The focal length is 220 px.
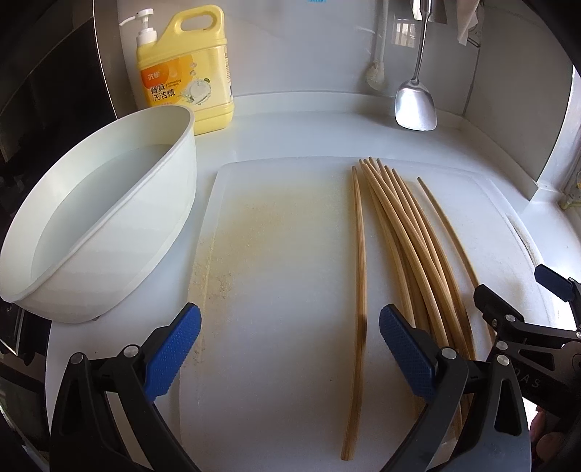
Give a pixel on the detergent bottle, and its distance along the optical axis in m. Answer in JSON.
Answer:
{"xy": [185, 69], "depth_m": 0.213}

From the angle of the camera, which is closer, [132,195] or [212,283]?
[132,195]

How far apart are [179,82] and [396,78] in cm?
38.8

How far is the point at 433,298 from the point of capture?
11.4 centimetres

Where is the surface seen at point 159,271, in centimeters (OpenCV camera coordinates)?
(-10.5, 2.2, 15.5)

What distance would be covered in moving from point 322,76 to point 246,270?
1.239 ft

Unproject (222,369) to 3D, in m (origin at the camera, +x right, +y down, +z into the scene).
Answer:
(-0.038, 0.071, 0.106)

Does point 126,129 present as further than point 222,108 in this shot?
No

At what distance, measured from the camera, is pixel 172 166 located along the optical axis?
0.127 m

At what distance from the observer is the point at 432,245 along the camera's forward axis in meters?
0.146

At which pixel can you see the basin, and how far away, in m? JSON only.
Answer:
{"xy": [109, 261], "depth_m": 0.102}

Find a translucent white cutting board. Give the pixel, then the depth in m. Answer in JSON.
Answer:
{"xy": [290, 381], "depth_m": 0.103}

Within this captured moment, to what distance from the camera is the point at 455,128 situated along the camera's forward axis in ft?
1.269

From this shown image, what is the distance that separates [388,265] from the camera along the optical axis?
0.144m

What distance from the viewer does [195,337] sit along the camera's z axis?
0.096m

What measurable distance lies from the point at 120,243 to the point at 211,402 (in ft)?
0.345

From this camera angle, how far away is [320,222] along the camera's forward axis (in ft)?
0.558

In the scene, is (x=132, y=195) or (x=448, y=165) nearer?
(x=132, y=195)

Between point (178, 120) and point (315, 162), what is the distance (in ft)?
0.544

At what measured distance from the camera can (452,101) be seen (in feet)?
1.127
